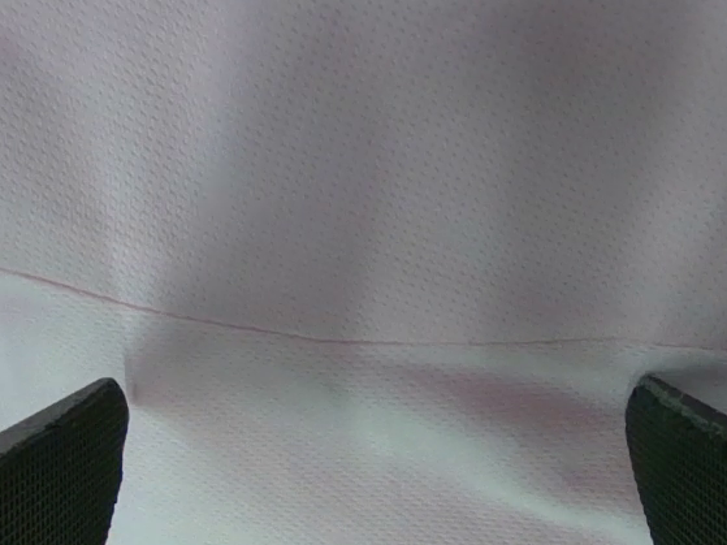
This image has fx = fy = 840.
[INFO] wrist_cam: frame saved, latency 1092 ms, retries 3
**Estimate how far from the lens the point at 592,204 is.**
13.6 cm.

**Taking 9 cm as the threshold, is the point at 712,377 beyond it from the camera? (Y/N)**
Y.

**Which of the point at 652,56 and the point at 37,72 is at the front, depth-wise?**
The point at 652,56.

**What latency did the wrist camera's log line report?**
1092 ms

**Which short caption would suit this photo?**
Gripper fingers over pale, seamed material

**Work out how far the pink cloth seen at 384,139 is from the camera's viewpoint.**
14.0 cm.

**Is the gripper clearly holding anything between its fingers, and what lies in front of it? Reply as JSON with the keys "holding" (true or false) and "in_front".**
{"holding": false, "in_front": "pale fabric"}

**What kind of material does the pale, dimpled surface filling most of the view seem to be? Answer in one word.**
Fabric

